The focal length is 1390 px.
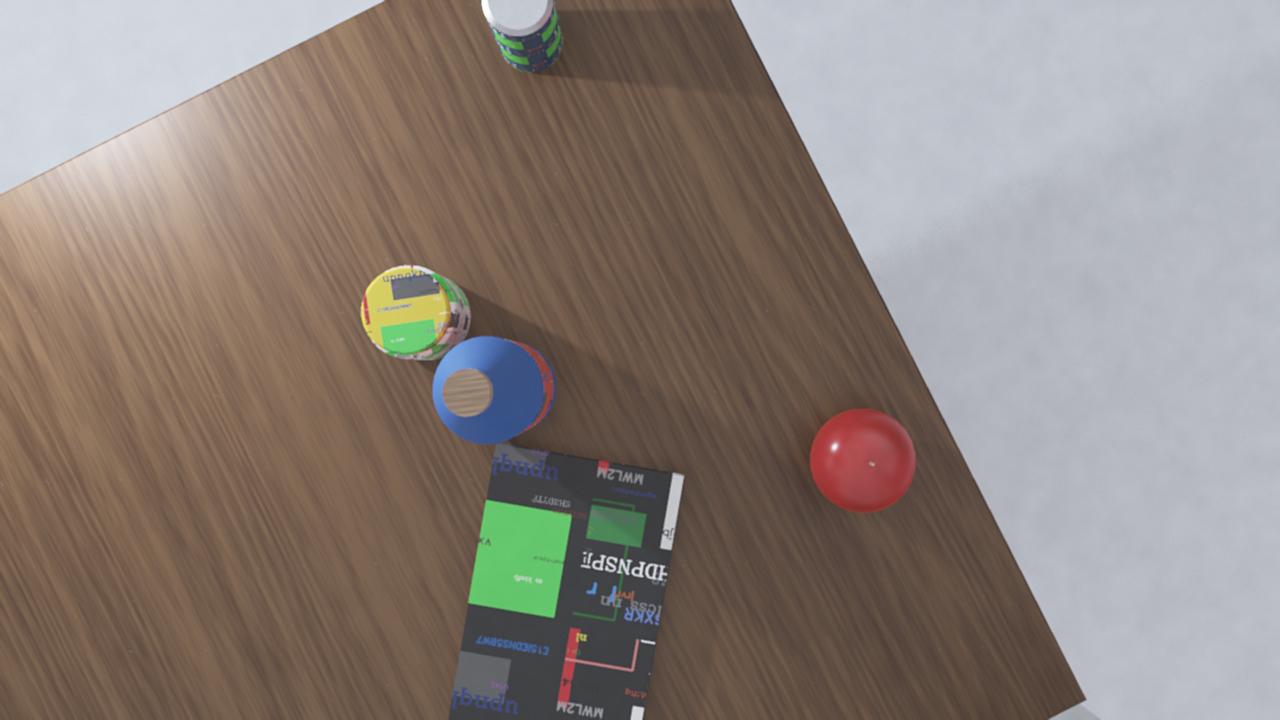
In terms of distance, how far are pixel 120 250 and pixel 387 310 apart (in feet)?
0.913

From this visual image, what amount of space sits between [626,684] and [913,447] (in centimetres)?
30.5

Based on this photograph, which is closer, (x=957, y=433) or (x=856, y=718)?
(x=856, y=718)

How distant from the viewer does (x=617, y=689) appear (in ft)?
3.744

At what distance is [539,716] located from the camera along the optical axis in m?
1.141

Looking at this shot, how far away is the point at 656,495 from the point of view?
3.748 ft

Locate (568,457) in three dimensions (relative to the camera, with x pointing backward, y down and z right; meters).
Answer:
(-1.143, 0.080, -0.059)

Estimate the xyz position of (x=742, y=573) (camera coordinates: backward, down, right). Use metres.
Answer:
(-1.161, 0.179, 0.086)

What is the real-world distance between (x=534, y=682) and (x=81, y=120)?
48.99 inches

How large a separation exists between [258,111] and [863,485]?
0.588 m

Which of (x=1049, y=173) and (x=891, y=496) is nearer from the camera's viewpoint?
(x=891, y=496)

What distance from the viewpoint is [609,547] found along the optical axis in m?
1.142

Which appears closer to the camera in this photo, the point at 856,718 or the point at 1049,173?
the point at 856,718

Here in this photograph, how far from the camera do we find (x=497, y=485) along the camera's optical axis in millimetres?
1142

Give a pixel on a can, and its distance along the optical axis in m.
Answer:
(525,32), 1.033 m

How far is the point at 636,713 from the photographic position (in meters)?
1.141

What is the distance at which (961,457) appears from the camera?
116.2cm

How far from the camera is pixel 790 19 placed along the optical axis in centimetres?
196.9
